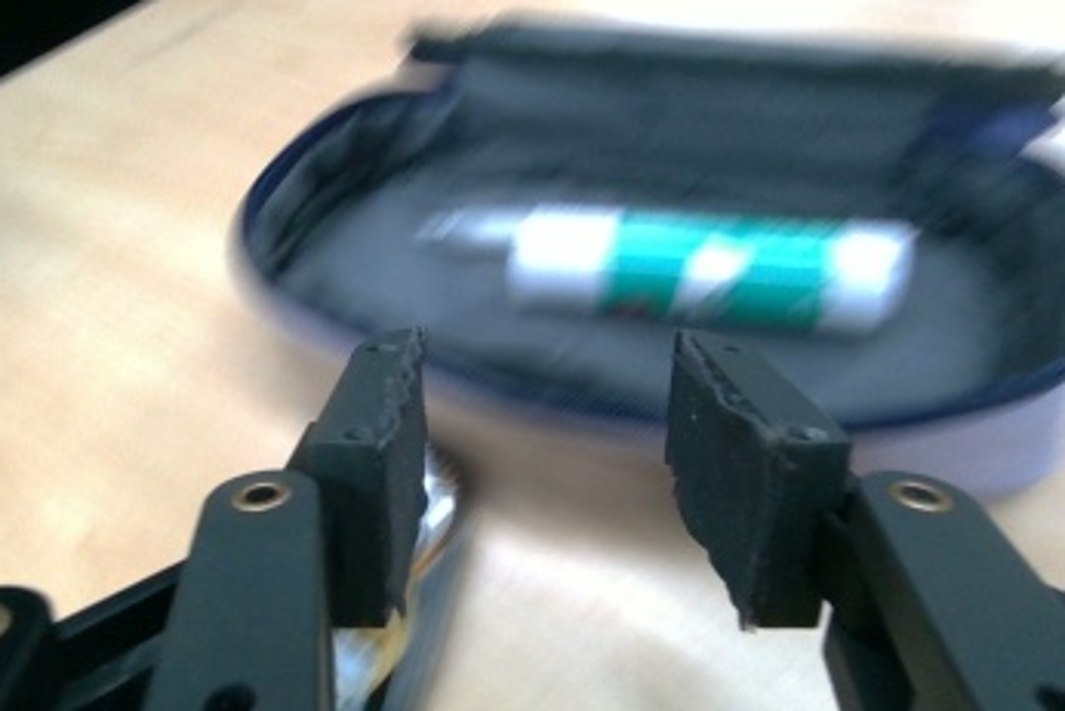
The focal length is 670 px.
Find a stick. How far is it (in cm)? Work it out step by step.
Location: (712, 272)
Endpoints: (667, 322), (673, 214)
Size in pixels = √((673 − 667)² + (322 − 214)²) = 108 px
True size ≈ 3.0 cm
Distance = focal length × true size / size in pixels = 670 × 3.0 / 108 = 18.6 cm
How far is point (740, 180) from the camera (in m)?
0.215
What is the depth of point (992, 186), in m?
0.179
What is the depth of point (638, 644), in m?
0.144
